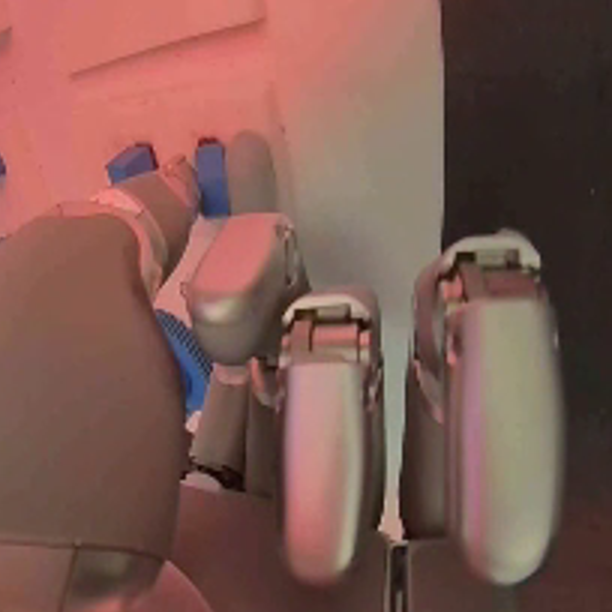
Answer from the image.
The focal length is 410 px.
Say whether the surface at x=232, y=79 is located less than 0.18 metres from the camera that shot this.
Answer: yes
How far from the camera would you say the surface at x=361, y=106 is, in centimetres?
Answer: 12.1 centimetres
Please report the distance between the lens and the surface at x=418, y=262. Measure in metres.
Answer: 0.143 metres
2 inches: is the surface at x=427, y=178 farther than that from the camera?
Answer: yes
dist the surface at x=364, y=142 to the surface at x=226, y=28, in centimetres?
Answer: 5.2 centimetres
